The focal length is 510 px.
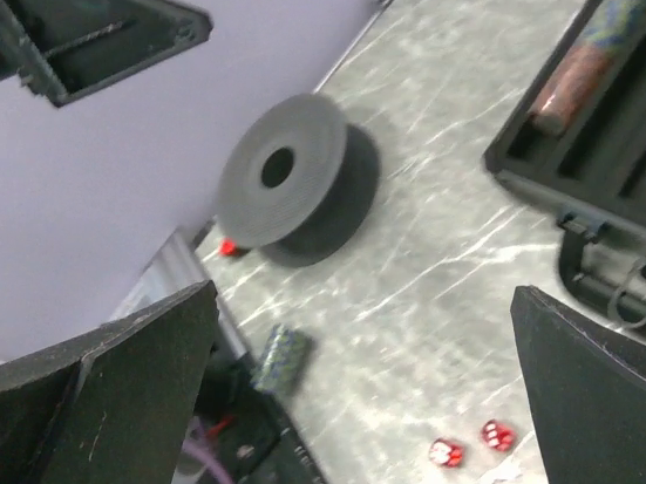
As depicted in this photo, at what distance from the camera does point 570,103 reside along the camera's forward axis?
0.383 m

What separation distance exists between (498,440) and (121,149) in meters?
0.581

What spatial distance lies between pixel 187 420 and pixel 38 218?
657 millimetres

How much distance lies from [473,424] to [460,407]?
0.059 feet

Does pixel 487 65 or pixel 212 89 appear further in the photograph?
pixel 212 89

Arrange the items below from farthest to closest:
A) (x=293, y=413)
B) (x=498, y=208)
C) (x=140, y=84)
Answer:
(x=140, y=84) > (x=293, y=413) > (x=498, y=208)

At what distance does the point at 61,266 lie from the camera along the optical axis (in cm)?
74.7

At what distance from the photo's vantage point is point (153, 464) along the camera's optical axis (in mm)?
115

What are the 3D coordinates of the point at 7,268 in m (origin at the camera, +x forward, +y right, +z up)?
(0.714, -0.409, -0.035)

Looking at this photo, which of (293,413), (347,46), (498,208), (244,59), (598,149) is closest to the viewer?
(598,149)

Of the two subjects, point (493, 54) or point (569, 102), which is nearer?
point (569, 102)

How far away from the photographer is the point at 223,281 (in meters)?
0.686

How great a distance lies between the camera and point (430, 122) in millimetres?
559

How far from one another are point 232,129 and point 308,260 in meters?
0.275

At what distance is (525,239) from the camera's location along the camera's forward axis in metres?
0.431

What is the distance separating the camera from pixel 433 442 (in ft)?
1.333

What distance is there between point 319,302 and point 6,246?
0.427 meters

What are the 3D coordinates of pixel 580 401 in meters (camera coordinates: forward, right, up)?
(0.094, 0.050, -0.031)

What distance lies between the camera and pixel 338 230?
0.567m

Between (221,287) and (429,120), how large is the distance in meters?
0.342

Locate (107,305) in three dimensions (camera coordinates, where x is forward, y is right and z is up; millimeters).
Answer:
(814, -324, -95)

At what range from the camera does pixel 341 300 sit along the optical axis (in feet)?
1.774

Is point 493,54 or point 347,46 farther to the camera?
point 347,46
